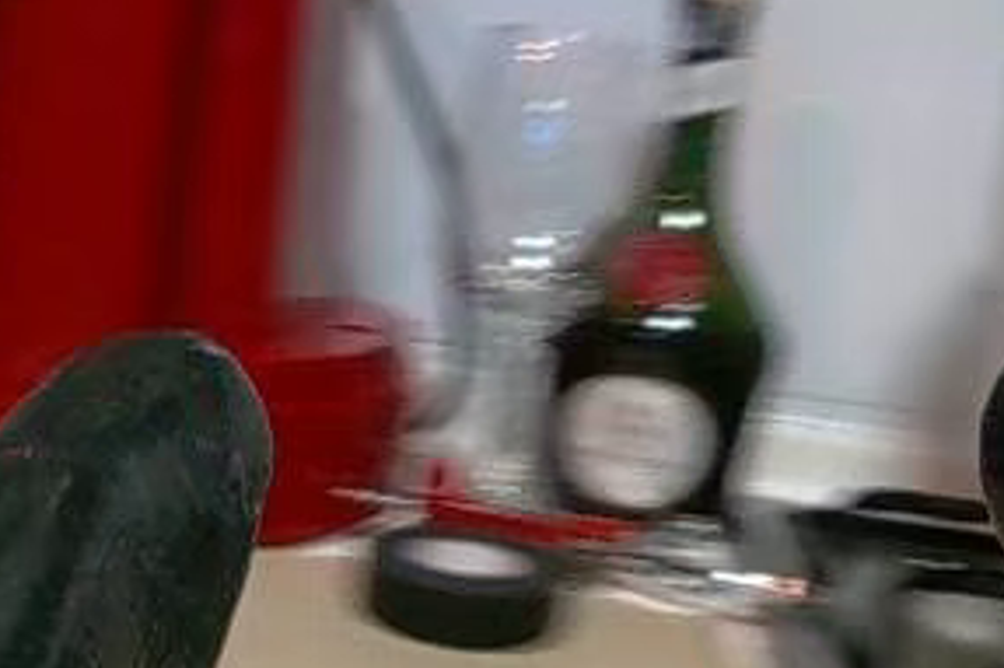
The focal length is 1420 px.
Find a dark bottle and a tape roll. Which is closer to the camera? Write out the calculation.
Dark bottle: pixel (659, 330), depth ≈ 57.7 cm
Tape roll: pixel (463, 585), depth ≈ 44.3 cm
Depths: 44.3 < 57.7
Closer: tape roll
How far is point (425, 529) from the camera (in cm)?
50.1
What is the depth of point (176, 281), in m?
0.51
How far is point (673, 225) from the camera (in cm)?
58.9
